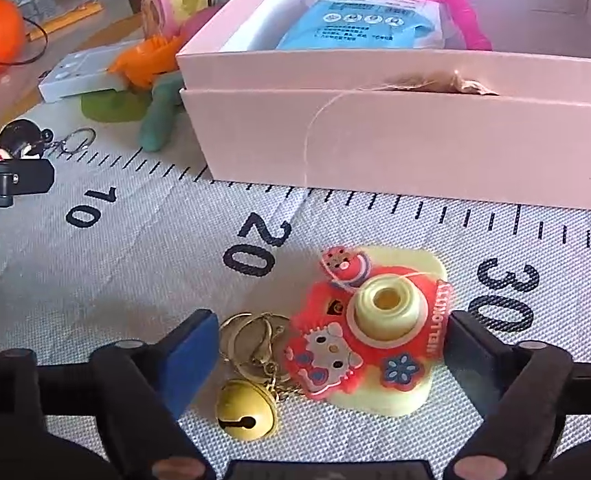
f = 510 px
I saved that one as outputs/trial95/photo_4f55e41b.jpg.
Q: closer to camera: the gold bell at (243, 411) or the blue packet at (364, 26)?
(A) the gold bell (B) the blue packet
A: A
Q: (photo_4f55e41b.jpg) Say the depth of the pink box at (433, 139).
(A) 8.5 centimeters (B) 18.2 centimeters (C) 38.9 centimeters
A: B
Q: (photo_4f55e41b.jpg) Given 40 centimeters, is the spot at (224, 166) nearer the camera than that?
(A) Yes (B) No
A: A
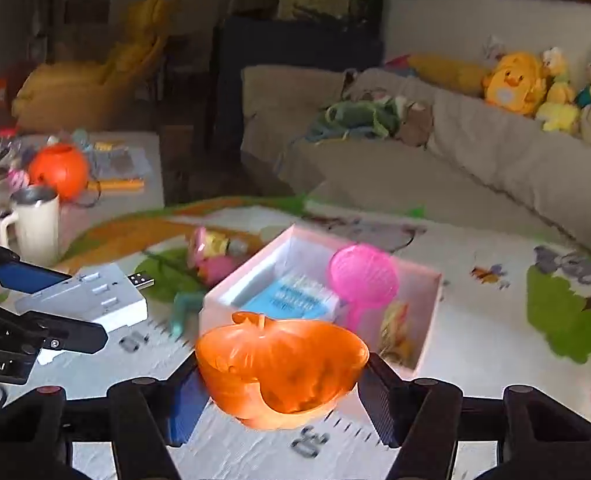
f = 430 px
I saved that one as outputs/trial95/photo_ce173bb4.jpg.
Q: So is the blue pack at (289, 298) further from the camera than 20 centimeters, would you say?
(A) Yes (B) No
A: A
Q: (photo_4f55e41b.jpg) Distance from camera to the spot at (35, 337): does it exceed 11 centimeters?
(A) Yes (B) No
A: A
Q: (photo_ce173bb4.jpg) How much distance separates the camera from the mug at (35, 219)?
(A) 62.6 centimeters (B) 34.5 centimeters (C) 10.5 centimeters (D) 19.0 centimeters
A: A
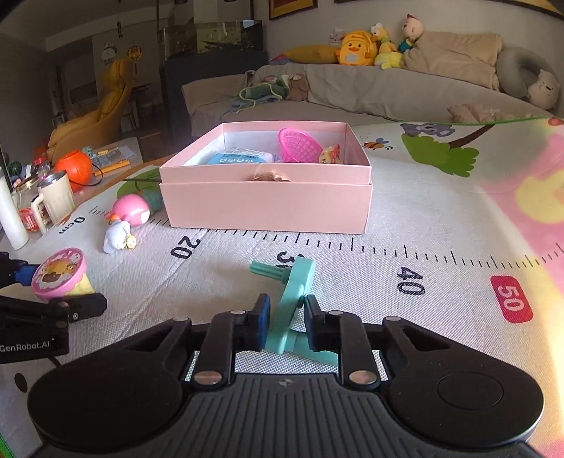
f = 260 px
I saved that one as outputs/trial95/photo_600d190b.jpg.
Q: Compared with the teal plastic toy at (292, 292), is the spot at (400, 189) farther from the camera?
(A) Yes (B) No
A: A
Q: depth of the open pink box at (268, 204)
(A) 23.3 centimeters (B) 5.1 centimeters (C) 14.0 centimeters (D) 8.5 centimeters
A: A
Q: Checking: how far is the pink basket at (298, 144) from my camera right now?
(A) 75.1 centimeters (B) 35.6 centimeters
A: B
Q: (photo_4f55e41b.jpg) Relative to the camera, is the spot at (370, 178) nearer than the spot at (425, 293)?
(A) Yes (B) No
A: B
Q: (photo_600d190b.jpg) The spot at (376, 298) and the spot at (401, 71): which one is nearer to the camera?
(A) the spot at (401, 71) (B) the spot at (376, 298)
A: B
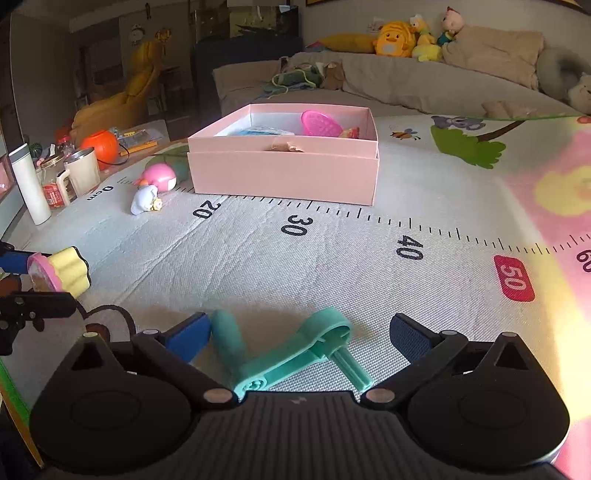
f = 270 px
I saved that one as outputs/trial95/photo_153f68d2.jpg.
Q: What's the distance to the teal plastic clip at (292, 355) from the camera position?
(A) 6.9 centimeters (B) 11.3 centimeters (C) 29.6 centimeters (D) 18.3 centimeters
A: B
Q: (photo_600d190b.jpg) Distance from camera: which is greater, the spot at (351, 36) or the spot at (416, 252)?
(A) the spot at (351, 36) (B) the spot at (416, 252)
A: A
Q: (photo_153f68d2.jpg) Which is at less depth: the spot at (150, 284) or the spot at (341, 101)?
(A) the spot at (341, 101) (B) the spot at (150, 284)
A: B
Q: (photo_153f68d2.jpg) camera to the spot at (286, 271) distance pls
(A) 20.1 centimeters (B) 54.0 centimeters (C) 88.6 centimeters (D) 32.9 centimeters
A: A
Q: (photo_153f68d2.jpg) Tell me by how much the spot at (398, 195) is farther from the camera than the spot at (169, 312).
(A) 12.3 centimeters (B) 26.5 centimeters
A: A
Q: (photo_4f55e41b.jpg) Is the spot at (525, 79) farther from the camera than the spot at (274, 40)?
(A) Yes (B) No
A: B
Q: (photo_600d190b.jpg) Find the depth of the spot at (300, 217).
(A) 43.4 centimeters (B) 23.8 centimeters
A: B
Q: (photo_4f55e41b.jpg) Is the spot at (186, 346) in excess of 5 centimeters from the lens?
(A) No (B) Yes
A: B
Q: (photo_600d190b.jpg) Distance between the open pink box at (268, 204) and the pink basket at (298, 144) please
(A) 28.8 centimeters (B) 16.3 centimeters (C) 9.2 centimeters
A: B
